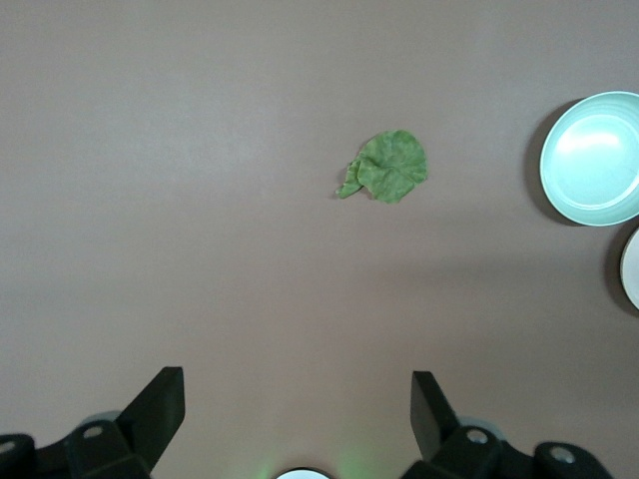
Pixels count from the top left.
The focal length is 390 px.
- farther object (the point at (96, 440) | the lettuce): lettuce
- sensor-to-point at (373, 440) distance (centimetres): 70.2
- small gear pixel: can't see any small gear
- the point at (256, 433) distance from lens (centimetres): 70.7
